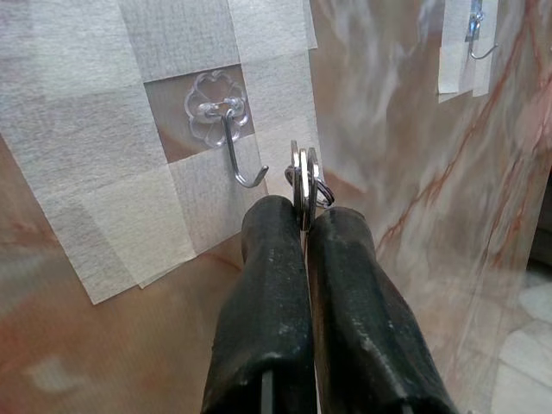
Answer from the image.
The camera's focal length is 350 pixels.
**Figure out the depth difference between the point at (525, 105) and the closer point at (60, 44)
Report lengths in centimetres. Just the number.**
26.3

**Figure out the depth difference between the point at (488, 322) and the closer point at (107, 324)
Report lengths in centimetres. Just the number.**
40.8

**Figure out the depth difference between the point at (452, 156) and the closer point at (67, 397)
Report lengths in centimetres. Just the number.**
14.1

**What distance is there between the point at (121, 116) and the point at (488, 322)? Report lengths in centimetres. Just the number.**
57.6

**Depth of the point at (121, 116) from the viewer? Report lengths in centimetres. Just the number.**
8.9

